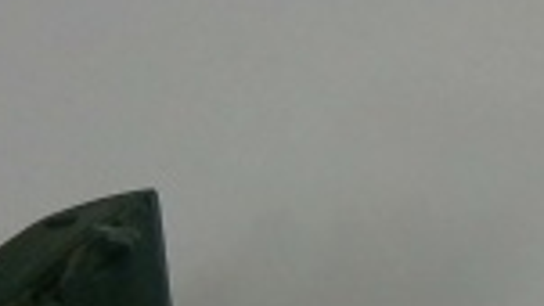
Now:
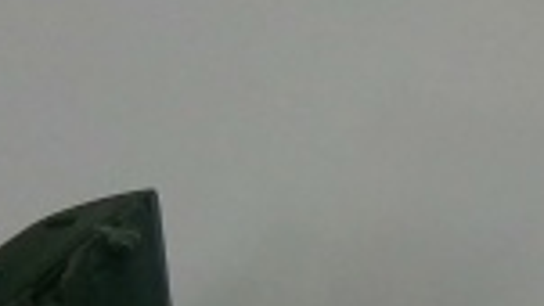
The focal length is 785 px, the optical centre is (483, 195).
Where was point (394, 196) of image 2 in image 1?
[417, 173]
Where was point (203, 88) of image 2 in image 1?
[221, 59]
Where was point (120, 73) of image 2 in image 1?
[136, 42]
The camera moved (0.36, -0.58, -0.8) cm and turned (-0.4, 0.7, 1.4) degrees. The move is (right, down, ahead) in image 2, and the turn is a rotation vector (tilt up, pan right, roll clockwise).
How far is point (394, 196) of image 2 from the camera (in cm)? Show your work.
In image 1: (417, 173)
Lens distortion: small
Without the rotation = (417, 173) rotated by (0.4, -0.7, -1.4) degrees = (407, 169)
Disparity in y = 169 - 196 = -27 px
Pixels from centre = 169 - 195 = -26 px
Depth = (focal length * move down - pixels from centre * move ahead) / disparity = (785 * (-0.58) - (-26) * (-0.8)) / (-27) = (-455.3 - 20.8) / (-27) = -476.1 / (-27) = 17.6 cm
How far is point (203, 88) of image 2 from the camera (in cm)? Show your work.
In image 1: (221, 59)
Lens distortion: small
Without the rotation = (221, 59) rotated by (0.4, -0.7, -1.4) degrees = (207, 59)
Disparity in y = 59 - 88 = -29 px
Pixels from centre = 59 - 195 = -136 px
Depth = (focal length * move down - pixels from centre * move ahead) / disparity = (785 * (-0.58) - (-136) * (-0.8)) / (-29) = (-455.3 - 108.8) / (-29) = -564.1 / (-29) = 19.5 cm
